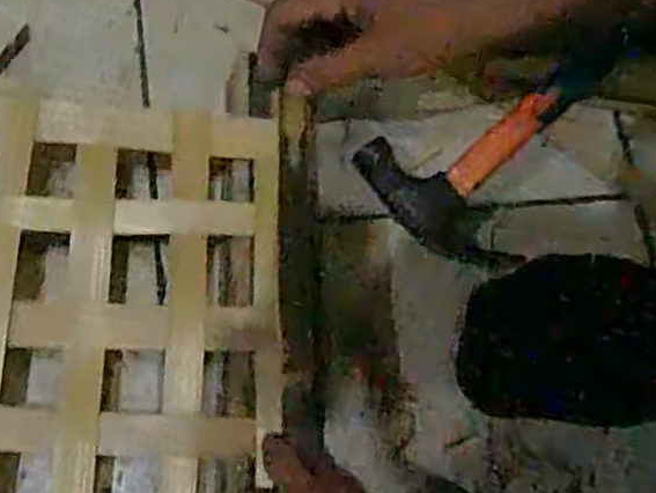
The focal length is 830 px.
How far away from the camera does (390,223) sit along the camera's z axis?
0.513 m

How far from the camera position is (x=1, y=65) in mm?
494

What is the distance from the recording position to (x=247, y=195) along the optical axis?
45.1cm

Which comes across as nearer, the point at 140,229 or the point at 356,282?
the point at 140,229

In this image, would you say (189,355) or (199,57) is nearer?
(189,355)

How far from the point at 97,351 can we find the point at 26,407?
0.045 meters

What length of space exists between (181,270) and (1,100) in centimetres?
13.8

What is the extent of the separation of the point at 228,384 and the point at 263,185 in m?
0.107

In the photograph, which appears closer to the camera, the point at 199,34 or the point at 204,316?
the point at 204,316

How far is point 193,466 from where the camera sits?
41.9cm

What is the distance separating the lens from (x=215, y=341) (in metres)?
0.432

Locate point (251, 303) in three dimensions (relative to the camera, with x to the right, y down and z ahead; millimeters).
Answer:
(-40, 30, 439)

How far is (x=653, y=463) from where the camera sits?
0.493 metres

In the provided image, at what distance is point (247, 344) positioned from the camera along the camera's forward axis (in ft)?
1.425

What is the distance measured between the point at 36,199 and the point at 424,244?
231mm

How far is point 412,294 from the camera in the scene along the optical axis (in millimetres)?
514

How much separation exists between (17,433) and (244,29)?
0.920ft

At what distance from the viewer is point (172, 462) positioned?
418 mm

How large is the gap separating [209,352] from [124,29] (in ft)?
0.732

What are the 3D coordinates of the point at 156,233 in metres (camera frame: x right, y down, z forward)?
(-0.091, -0.007, 0.437)

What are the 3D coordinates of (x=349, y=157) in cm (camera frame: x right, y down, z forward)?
(1.3, -5.3, 50.6)
